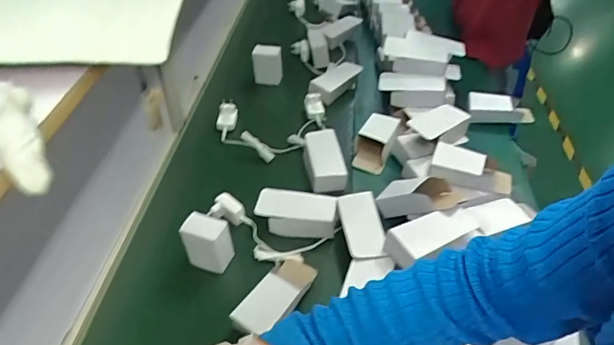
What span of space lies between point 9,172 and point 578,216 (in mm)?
369

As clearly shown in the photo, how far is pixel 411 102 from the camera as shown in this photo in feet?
3.29

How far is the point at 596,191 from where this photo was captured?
0.923 ft

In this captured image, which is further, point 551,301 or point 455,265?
point 455,265

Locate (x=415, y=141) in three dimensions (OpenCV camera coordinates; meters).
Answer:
(0.217, -0.062, 0.886)

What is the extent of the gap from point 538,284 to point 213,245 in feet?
1.64

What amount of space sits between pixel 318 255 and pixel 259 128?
20.81 inches

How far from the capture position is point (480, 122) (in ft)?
3.28

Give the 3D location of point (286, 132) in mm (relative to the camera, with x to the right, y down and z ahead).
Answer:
(-54, -105, 1149)

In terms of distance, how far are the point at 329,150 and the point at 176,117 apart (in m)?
0.38

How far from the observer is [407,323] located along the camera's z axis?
15.35 inches

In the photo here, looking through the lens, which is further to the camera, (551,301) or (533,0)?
(533,0)

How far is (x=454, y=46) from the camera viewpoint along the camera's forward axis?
1107mm

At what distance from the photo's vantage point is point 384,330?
39.3 centimetres

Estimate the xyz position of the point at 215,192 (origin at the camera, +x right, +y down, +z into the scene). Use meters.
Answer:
(-0.180, 0.039, 0.868)

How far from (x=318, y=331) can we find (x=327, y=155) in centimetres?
60.5

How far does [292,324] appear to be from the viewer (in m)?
0.42

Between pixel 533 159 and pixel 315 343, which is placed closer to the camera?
pixel 315 343

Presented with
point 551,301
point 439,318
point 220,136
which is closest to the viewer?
point 551,301

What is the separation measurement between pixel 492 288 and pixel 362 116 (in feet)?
2.90

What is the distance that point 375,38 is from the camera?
146.0 centimetres

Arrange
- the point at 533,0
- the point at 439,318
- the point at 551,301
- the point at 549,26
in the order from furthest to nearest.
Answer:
the point at 549,26 > the point at 533,0 > the point at 439,318 > the point at 551,301

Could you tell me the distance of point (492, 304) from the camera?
0.36 metres
